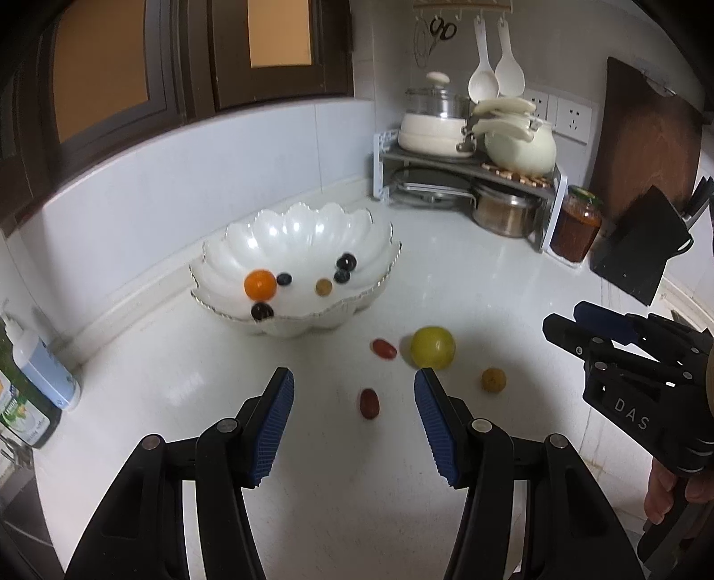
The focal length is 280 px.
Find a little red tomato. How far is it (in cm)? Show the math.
Position in the image: (384, 349)
Opposite edges: (372, 342), (395, 357)
Apparent span = sqrt((395 - 372)**2 + (357 - 342)**2) = 27 px
Real span ~ 3.1 cm
Distance from the camera = focal length * real span / apparent span = 280 * 3.1 / 27 = 32.1 cm
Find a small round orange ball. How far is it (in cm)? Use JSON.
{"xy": [493, 379], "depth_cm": 24.4}
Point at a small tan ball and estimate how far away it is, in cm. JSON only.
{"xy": [324, 287], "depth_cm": 35.6}
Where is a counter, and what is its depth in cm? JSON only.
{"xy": [446, 277], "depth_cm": 40.2}
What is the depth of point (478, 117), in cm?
41.5
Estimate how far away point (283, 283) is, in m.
0.377
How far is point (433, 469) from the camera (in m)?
0.201
